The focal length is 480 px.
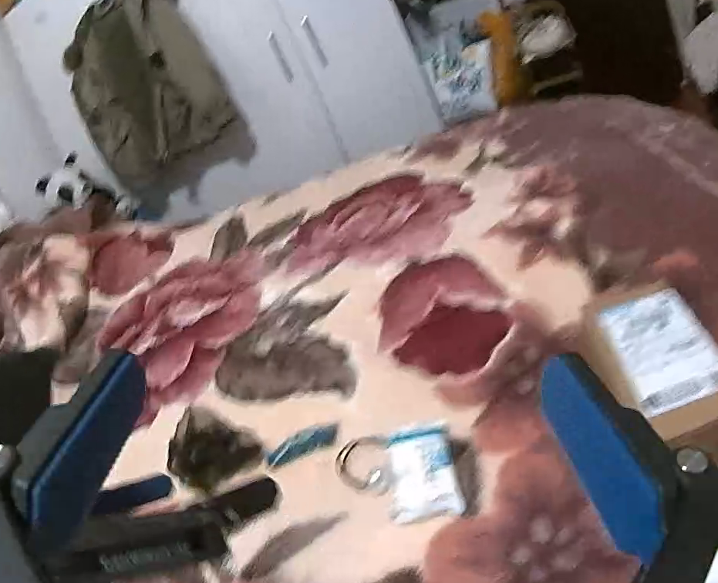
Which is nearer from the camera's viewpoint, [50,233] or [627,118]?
[627,118]

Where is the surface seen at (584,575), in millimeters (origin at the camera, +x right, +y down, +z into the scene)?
(152, 197, 253)

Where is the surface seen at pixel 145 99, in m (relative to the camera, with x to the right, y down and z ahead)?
(-0.794, -0.697, 1.525)

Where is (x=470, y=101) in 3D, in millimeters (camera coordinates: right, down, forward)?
(424, -695, 1628)

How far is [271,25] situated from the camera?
1.51 meters

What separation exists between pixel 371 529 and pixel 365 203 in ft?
2.49

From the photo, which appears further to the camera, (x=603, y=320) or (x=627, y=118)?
(x=627, y=118)

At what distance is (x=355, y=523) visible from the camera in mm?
381

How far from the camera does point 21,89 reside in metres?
1.57

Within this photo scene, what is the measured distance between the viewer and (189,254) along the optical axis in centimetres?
119.7

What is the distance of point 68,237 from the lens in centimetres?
116.7

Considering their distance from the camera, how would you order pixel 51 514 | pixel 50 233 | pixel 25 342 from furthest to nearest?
pixel 50 233 > pixel 25 342 > pixel 51 514

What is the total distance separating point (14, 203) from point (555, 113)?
1.87 meters

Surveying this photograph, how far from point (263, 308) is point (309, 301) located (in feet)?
0.33

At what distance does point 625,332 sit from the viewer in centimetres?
33.8

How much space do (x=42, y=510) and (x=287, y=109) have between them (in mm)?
1784

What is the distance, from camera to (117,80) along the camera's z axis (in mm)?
1474

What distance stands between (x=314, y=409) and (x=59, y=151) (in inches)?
75.87

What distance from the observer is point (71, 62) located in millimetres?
1454

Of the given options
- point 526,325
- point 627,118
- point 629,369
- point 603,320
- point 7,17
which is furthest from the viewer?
point 7,17

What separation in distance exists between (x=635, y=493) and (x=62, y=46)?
2.21 m

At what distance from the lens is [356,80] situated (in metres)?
1.63

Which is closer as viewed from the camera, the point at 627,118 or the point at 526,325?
the point at 526,325
